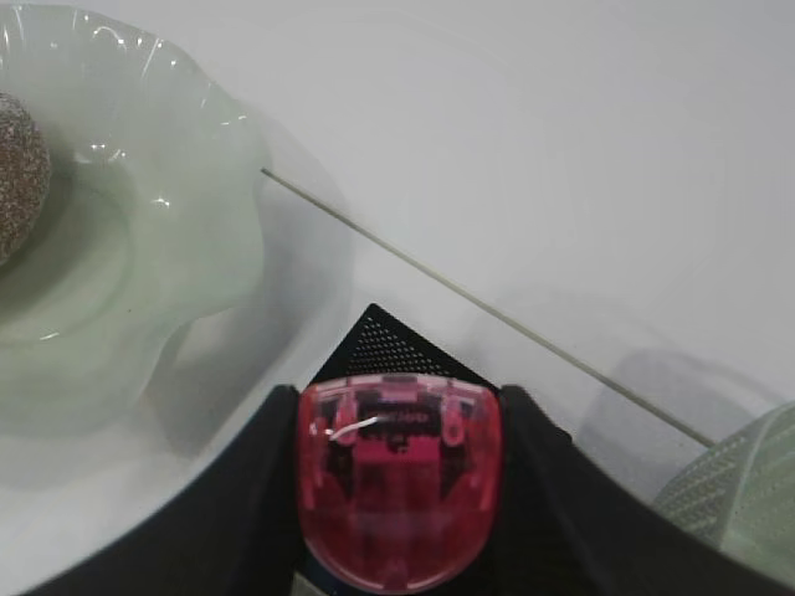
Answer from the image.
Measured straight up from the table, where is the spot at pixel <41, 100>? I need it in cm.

approximately 2.3 cm

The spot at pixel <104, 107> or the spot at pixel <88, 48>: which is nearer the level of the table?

the spot at pixel <104, 107>

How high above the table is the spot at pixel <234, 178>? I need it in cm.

approximately 4.6 cm

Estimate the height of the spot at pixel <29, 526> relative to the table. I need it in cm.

approximately 0.0 cm

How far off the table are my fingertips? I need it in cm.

approximately 15.6 cm

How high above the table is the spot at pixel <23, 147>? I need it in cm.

approximately 5.2 cm

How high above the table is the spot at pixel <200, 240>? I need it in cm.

approximately 2.3 cm

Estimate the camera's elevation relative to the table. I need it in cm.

approximately 27.1 cm

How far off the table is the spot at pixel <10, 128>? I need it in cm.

approximately 5.5 cm

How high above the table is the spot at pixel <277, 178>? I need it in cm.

approximately 0.0 cm

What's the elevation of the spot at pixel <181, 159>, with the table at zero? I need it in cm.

approximately 2.4 cm

